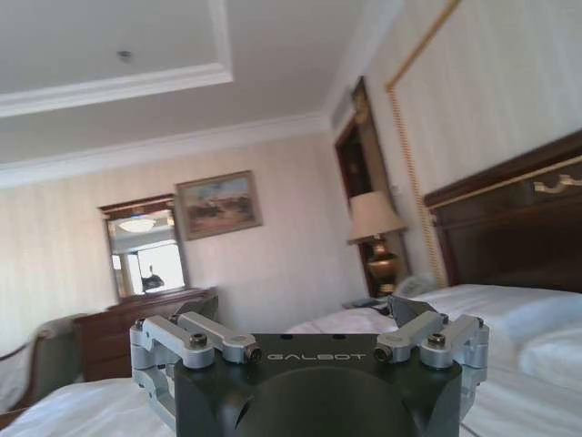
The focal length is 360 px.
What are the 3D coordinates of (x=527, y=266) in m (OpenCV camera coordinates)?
(0.988, 0.187, 1.444)

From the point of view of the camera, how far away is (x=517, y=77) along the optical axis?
1.355m

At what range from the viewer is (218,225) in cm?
369.7

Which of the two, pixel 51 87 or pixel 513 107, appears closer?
pixel 513 107

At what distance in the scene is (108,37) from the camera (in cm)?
227.6

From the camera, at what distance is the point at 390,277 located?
2.449 m

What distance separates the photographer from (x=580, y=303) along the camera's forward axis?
1.116 meters

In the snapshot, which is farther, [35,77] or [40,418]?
[35,77]

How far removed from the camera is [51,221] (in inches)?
139.40

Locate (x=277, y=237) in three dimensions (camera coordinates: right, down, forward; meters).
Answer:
(-0.092, 0.172, 3.746)

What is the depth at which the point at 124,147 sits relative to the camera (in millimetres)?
3662

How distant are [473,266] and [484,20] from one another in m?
1.125

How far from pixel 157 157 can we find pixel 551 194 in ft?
11.217

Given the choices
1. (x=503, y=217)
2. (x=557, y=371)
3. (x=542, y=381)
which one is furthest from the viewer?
(x=503, y=217)

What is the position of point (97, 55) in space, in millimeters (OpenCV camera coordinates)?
(-1288, -1130, 2407)

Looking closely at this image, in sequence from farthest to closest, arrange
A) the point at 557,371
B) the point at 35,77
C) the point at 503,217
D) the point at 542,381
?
the point at 35,77, the point at 503,217, the point at 557,371, the point at 542,381

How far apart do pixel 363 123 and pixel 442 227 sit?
1.255m

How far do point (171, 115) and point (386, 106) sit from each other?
1.921m

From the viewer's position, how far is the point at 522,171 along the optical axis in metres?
1.347

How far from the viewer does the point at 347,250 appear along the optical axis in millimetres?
3787

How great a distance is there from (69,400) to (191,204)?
2.461 metres

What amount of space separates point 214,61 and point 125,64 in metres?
0.647

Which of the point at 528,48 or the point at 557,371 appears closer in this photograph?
the point at 557,371
